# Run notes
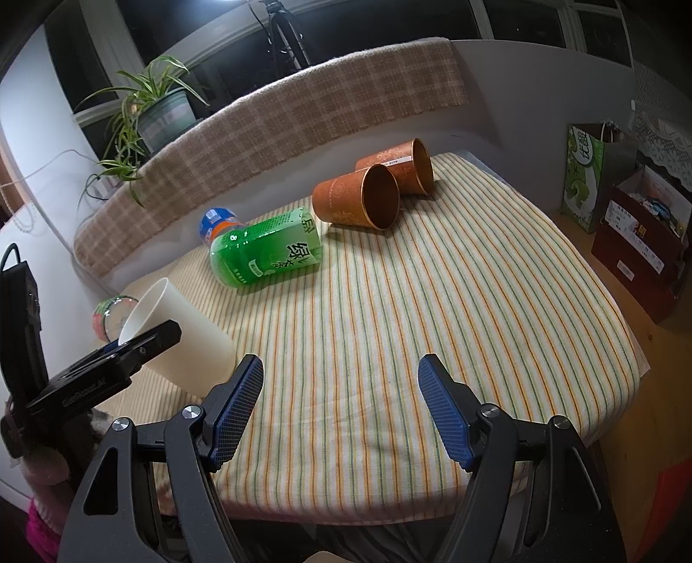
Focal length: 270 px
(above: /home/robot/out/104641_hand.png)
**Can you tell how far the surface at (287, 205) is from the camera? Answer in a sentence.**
Its depth is about 41.7 centimetres.

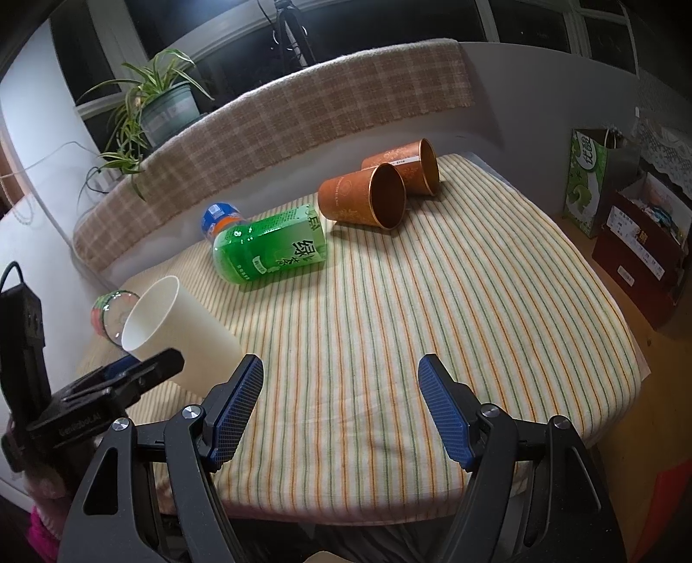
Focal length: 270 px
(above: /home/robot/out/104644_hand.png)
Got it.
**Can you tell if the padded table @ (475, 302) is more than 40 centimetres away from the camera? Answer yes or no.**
no

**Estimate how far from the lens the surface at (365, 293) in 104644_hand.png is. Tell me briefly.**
Roughly 23.9 centimetres from the viewpoint.

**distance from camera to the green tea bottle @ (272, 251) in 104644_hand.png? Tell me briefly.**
26.0 centimetres.

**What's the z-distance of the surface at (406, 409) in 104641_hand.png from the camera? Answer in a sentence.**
It's roughly 16.0 centimetres from the lens.

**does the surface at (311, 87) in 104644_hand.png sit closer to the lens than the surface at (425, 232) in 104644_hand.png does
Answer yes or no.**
no

